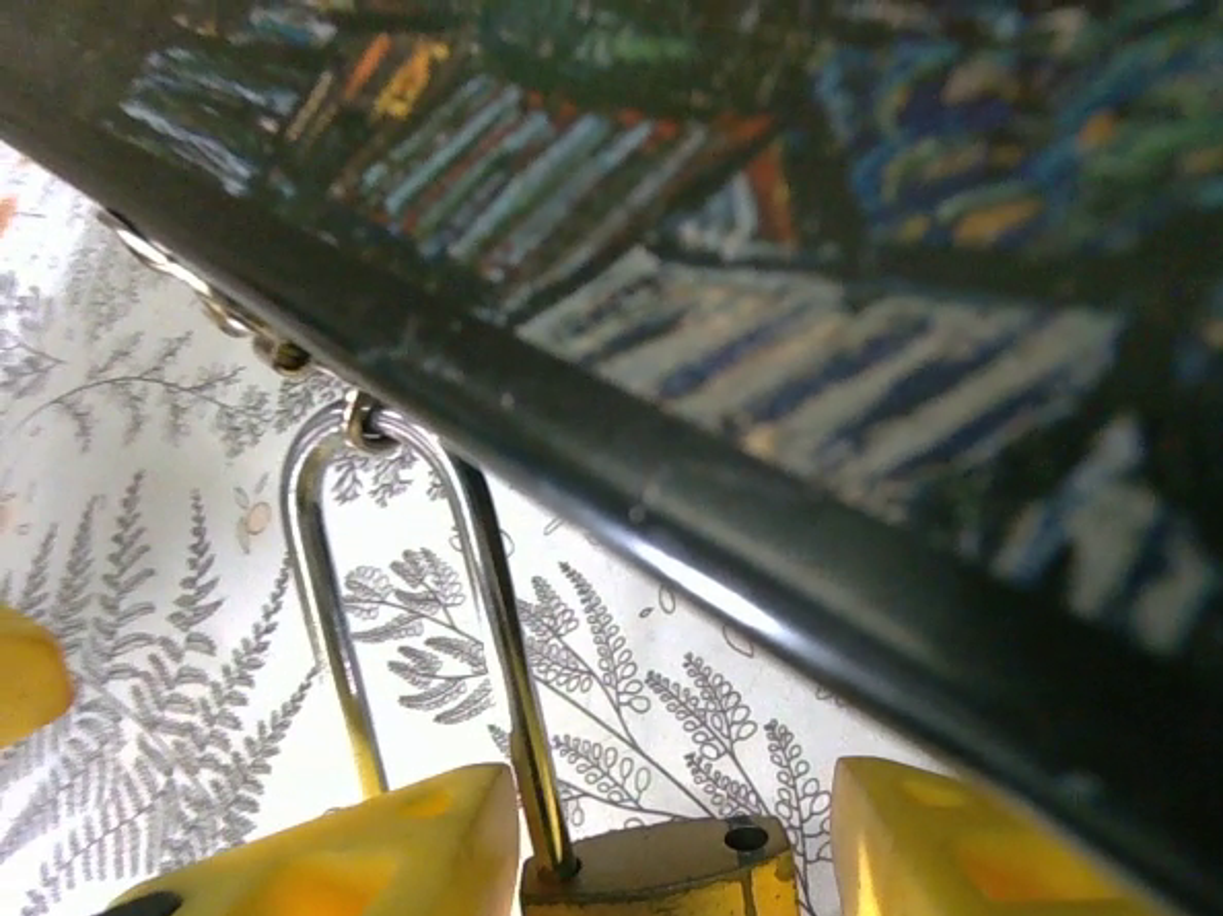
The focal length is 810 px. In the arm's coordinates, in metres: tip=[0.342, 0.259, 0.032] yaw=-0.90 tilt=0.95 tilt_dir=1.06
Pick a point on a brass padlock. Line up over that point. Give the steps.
Brass padlock: pixel (680, 900)
Spot straight below the gripper: (699, 801)
Gap right in the image ≈ 0.003 m
Gap up in the image ≈ -0.010 m
Image right, in the arm's axes = (cos(yaw), sin(yaw)) = (cos(-0.90), sin(-0.90)) = (0.622, -0.783)
Image up, in the arm's axes = (-sin(yaw), cos(yaw)) = (0.783, 0.622)
Move = gap right × image right + gap up × image up = 0.003 × (0.622, -0.783) + (-0.010) × (0.783, 0.622) = (-0.006, -0.009) m
New position = tip + move = (0.342, 0.259) + (-0.006, -0.009) = (0.336, 0.250) m
Length of the move = √((-0.006)² + (-0.009)²) = 0.011 m
Lined up already (within 0.02 m)? 0.011 < 0.02, so yes
